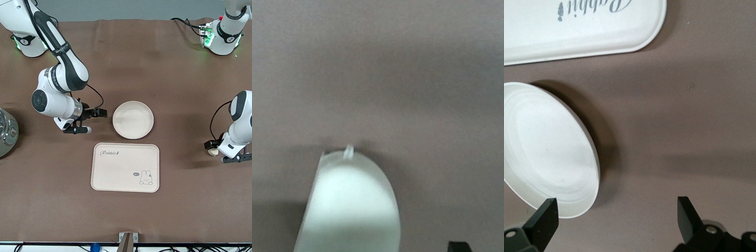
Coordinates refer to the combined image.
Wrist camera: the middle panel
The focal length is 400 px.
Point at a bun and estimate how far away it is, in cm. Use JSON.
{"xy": [343, 237], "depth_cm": 16.6}
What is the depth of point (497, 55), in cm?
18.2
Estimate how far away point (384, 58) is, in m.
0.181
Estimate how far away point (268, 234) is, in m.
0.197
